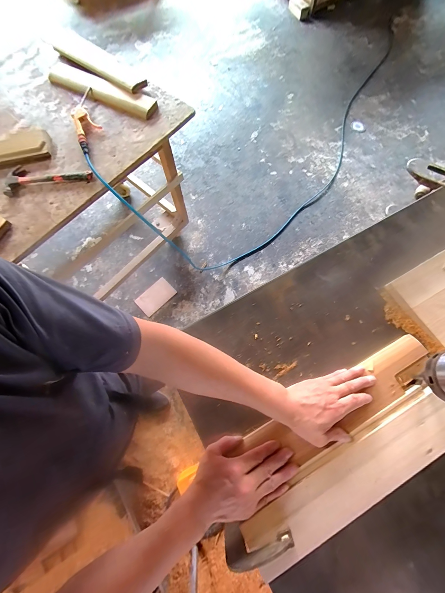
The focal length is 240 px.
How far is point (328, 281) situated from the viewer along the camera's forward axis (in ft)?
1.740

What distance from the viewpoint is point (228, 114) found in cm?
196.8

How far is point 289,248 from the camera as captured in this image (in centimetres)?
157.7

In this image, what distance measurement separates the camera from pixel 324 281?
52.9 centimetres

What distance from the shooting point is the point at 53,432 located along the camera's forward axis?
0.902 ft

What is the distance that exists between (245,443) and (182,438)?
3.267ft

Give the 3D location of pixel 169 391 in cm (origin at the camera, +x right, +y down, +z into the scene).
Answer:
(-29.2, 52.6, 132.4)

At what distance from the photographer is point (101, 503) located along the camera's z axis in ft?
3.486

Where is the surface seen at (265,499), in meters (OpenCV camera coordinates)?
(0.066, 0.314, 0.370)

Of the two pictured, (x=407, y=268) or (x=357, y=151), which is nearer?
(x=407, y=268)

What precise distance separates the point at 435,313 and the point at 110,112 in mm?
1207

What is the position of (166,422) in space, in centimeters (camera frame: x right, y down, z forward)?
(-29.7, 67.1, 127.2)

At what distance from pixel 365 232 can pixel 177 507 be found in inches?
25.85

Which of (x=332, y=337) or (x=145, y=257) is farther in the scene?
(x=145, y=257)

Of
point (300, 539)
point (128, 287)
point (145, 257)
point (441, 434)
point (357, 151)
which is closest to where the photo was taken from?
point (300, 539)

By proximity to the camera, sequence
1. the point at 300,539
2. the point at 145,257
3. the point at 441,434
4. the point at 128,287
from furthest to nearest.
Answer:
the point at 128,287
the point at 145,257
the point at 441,434
the point at 300,539

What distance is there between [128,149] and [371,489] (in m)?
1.108

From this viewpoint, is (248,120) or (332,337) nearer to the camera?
(332,337)

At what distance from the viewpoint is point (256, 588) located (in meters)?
0.942

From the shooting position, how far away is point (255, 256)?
1565 millimetres

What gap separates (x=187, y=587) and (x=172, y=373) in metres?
1.302

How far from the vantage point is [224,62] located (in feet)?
6.917

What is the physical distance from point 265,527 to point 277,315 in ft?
1.153
